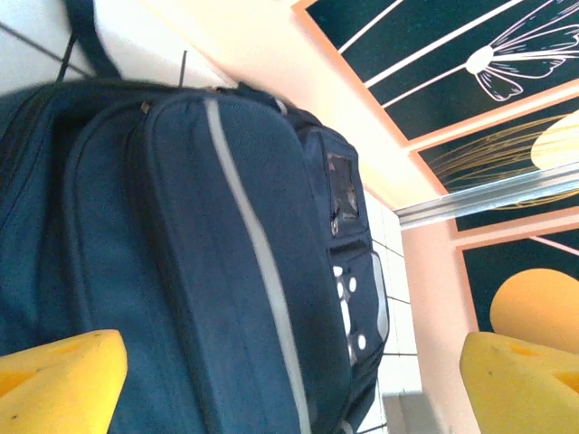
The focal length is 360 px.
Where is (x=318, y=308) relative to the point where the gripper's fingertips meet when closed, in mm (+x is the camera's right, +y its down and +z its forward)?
(22, 33, 176)

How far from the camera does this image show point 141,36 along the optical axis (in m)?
0.336

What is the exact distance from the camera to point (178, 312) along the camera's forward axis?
0.641 feet

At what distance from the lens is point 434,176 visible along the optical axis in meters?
0.719

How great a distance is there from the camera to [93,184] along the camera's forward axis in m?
0.192

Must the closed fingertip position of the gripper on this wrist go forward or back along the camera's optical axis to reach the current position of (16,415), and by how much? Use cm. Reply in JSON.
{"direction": "back", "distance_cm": 3.5}

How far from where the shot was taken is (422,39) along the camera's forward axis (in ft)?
1.377

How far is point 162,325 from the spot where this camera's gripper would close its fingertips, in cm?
12.6

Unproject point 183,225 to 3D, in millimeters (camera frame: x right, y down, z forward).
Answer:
(-59, 4, 202)

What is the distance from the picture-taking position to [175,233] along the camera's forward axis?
19.9 cm

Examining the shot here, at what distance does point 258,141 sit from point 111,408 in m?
0.200

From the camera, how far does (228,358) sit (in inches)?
8.03

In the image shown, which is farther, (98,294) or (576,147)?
(576,147)

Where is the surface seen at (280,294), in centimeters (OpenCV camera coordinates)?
(-0.5, 5.1, 24.2)

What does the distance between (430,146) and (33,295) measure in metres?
0.606

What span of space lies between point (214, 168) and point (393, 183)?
56.1 centimetres

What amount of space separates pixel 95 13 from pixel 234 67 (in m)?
0.164

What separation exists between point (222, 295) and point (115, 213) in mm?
74

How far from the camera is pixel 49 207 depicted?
186 mm

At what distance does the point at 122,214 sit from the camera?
194 millimetres

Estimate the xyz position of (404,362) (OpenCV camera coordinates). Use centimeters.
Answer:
(21.4, 26.1, 64.9)

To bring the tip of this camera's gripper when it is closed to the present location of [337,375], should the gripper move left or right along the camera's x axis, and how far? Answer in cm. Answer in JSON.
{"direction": "right", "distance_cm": 3.7}

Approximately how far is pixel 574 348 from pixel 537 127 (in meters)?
0.390

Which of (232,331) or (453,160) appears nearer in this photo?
(232,331)

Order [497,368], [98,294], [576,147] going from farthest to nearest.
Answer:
1. [576,147]
2. [98,294]
3. [497,368]

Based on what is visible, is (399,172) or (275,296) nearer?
(275,296)

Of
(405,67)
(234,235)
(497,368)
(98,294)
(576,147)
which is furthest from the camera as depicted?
(576,147)
